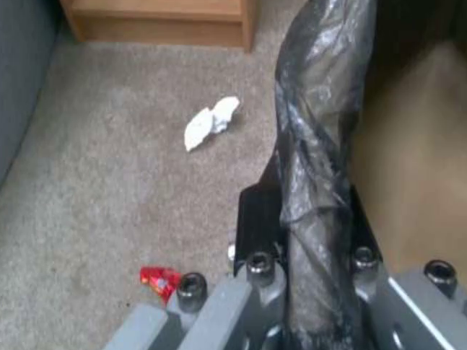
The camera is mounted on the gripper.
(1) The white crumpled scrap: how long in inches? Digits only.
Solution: 4.4
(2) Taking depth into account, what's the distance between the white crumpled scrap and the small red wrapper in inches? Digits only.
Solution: 9.5
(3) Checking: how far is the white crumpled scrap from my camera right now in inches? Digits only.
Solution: 25.7
